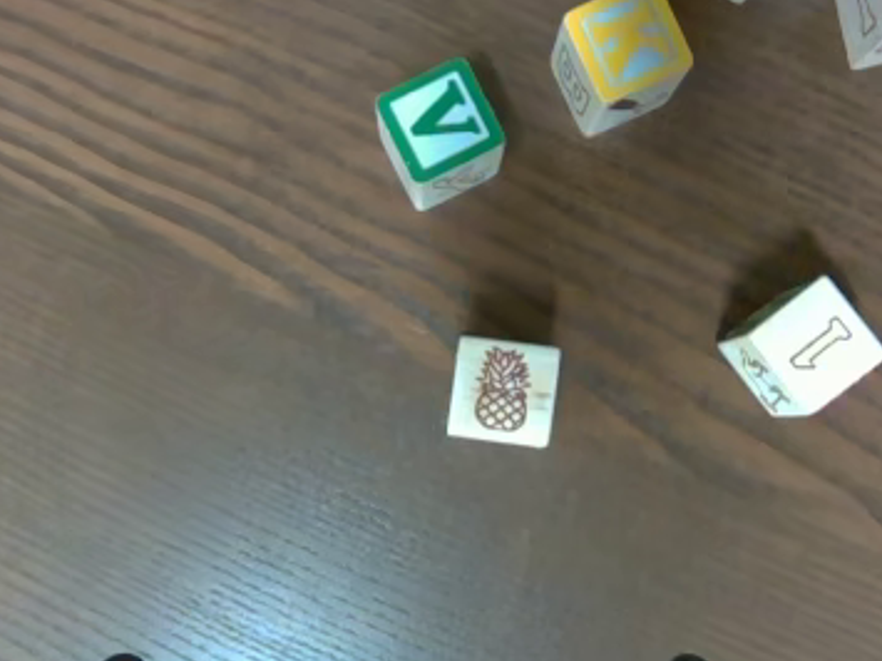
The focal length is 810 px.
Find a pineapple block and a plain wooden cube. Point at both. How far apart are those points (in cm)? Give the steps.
Pineapple block: pixel (503, 386), depth ≈ 23.7 cm
Plain wooden cube: pixel (801, 349), depth ≈ 23.3 cm
Difference in the image plane ≈ 8.7 cm
Depth difference = 23.7 - 23.3 = 0.4 cm
Straight-line distance = sqrt(difference in the image plane^2 + depth difference^2) = sqrt(8.7^2 + 0.4^2) = 8.7 cm
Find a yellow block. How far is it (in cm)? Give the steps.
Location: (629, 43)
Edge pixels: (585, 61), (675, 19)
Size in pixels = sqrt((675 - 585)^2 + (61 - 19)^2) = 99 px
True size ≈ 2.9 cm
Distance from the camera = focal length * true size / size in pixels = 810 * 2.9 / 99 = 23.7 cm
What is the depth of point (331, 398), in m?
0.271
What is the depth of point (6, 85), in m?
0.277
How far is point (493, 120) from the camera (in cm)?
23.8
